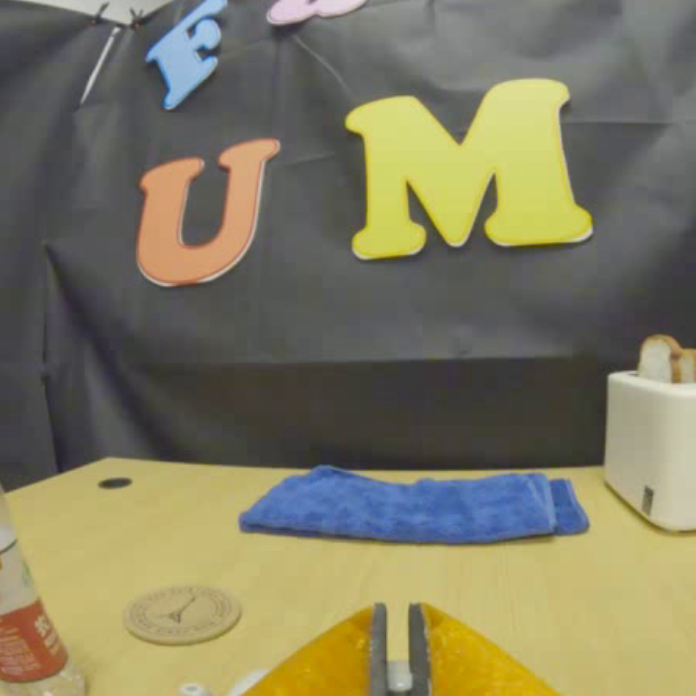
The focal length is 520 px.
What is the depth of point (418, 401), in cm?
76.9
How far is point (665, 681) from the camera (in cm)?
22.7
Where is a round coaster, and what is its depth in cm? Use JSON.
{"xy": [182, 613], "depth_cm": 34.0}
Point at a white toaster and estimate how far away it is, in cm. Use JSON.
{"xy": [684, 446], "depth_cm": 41.7}
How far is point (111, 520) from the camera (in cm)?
57.0
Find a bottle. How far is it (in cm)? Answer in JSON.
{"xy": [19, 642], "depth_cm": 18.4}
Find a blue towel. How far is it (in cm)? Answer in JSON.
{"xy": [413, 505], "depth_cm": 55.1}
